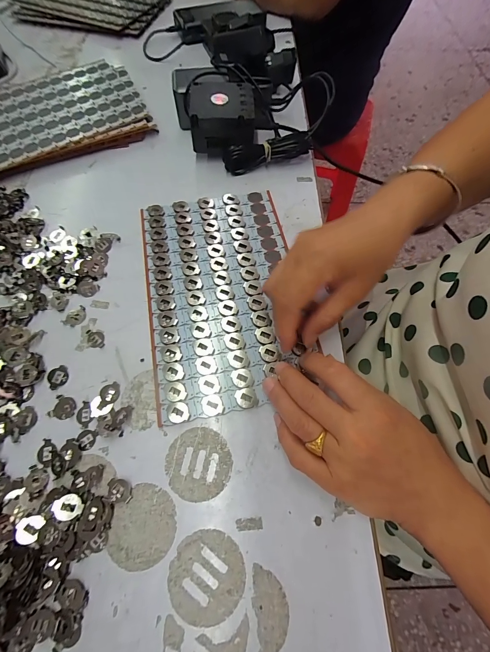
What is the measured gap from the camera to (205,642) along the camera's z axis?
0.19 meters

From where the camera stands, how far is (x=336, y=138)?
0.87 m

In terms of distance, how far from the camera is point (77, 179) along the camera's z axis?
1.222ft

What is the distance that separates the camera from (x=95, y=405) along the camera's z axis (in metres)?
0.25

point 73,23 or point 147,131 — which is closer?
point 147,131

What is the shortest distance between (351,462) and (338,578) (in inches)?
3.40

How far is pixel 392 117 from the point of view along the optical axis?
5.228 feet

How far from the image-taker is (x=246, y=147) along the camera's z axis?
353mm

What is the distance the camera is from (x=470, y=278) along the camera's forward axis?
0.669 feet

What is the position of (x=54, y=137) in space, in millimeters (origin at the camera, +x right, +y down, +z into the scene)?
(-247, -244, 377)

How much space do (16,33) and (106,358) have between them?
0.67m

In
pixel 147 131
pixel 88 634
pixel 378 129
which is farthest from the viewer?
pixel 378 129

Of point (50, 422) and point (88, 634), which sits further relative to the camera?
point (50, 422)

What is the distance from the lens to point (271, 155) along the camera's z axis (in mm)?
363

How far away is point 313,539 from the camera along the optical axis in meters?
0.22

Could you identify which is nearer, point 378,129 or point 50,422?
point 50,422

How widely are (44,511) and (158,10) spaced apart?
2.686 ft

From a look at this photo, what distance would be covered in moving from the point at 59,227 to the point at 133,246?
9.3cm

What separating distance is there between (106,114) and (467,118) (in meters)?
0.43

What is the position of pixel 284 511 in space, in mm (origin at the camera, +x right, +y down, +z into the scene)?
(31, 144, 225)

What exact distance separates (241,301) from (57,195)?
273 mm

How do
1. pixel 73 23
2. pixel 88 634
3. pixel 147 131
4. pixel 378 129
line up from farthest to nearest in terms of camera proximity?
pixel 378 129
pixel 73 23
pixel 147 131
pixel 88 634

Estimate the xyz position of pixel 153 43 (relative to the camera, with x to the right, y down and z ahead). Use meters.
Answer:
(-0.156, -0.482, 0.496)
